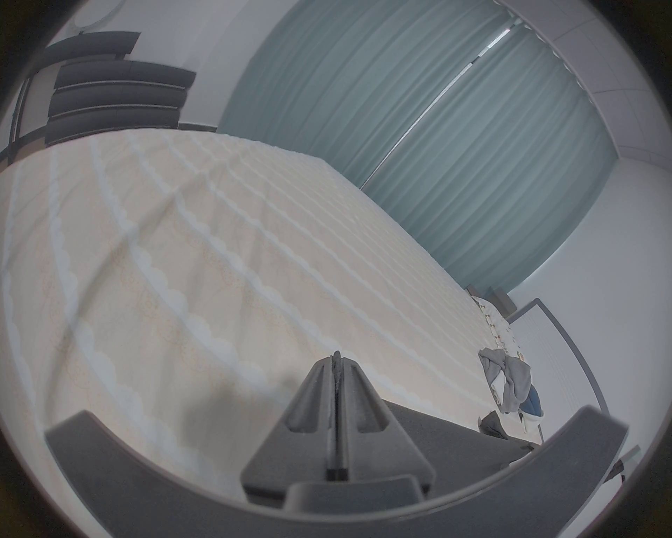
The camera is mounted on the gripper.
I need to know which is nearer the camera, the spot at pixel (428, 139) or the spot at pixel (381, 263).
The nearer one is the spot at pixel (381, 263).
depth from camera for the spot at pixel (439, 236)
Around 132.3 cm.
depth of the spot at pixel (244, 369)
I'd estimate 12.3 cm.
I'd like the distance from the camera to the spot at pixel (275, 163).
Its depth is about 48.2 cm.
